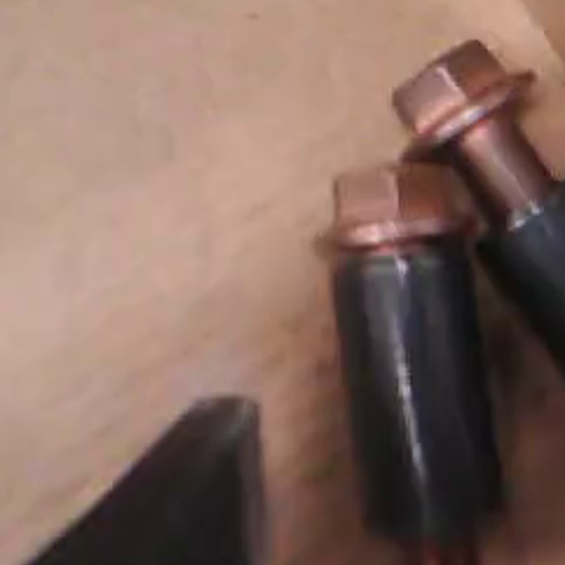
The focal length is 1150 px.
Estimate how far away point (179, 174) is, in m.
0.15
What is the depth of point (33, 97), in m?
0.15
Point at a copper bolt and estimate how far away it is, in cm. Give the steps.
Pixel: (458, 106)
Edges: (451, 51), (500, 220)
Size in pixels = sqrt((500 - 451)^2 + (220 - 51)^2) = 176 px
Real size: about 2.4 cm
Distance from the camera = focal length * real size / size in pixels = 1150 * 2.4 / 176 = 15.7 cm
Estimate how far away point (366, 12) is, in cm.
16.2
